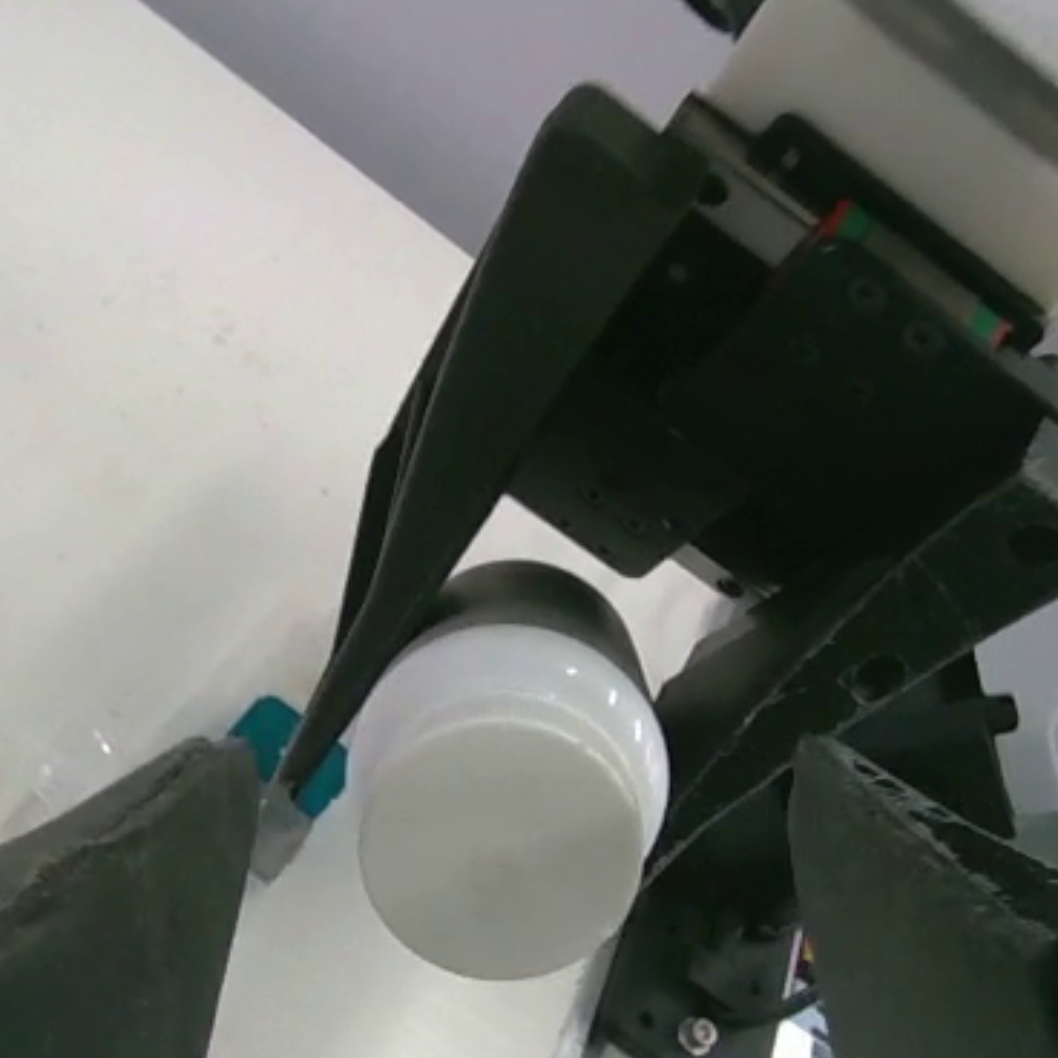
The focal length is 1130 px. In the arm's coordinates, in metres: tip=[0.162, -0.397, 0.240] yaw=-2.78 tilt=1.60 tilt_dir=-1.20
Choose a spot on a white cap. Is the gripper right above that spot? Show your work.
White cap: pixel (504, 746)
Going straight down, the gripper lands at: (516, 763)
Error right in the picture ≈ -0.003 m
Error up in the picture ≈ 0.000 m
Picture right, in the arm's axes = (cos(yaw), sin(yaw)) = (cos(-2.78), sin(-2.78)) = (-0.935, -0.354)
Picture up, in the arm's axes = (-sin(yaw), cos(yaw)) = (0.354, -0.935)
Move = error right · picture right + error up · picture up = -0.003 · (-0.935, -0.354) + 0.000 · (0.354, -0.935) = (0.003, 0.001) m
New position = tip + move = (0.162, -0.397) + (0.003, 0.001) = (0.165, -0.396) m
Length of the move = √(0.003² + 0.001²) = 0.003 m
Lined up (within 0.02 m)? 0.003 < 0.02, so yes
